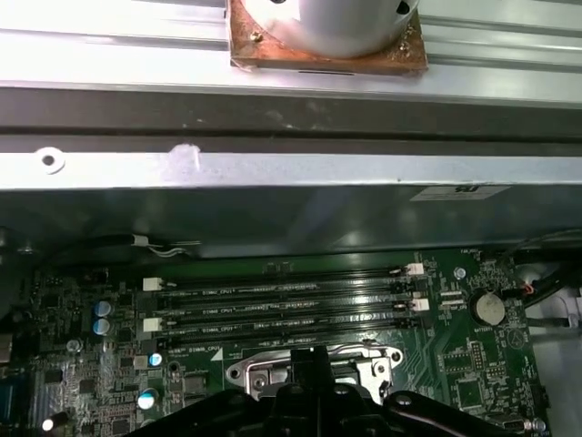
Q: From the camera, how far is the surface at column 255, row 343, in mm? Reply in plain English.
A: Along the camera's viewing axis, the surface at column 255, row 343 is 201 mm out.
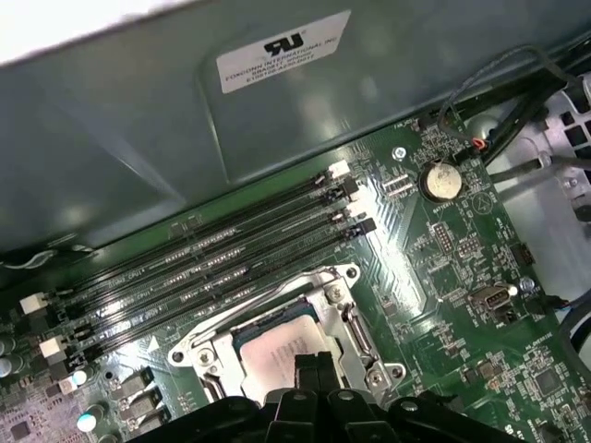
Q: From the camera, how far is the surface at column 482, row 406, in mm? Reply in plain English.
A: Along the camera's viewing axis, the surface at column 482, row 406 is 191 mm out.
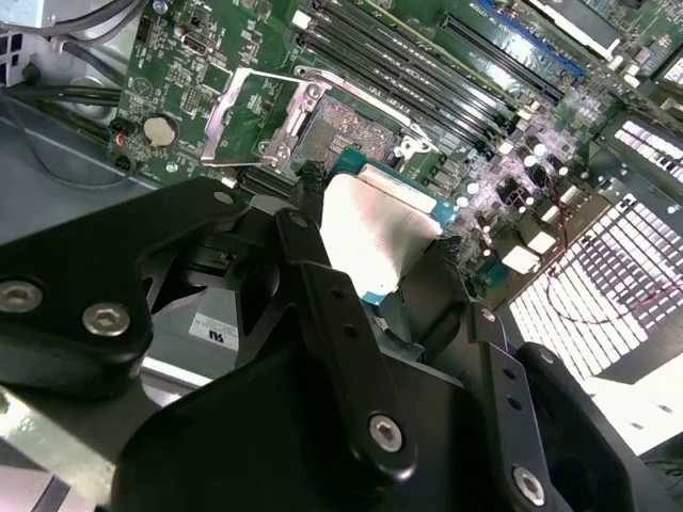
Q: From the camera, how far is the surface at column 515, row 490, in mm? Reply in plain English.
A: Along the camera's viewing axis, the surface at column 515, row 490 is 63 mm out.
